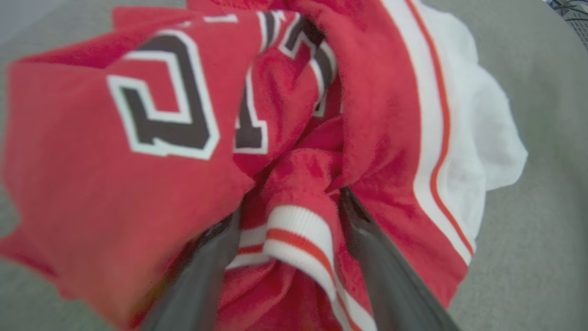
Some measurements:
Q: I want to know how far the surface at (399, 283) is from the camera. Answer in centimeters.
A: 6.1 cm.
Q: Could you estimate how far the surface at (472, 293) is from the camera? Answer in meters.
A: 0.134 m.
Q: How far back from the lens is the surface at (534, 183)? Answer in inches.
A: 6.7 in.
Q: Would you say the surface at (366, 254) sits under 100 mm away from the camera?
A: Yes.
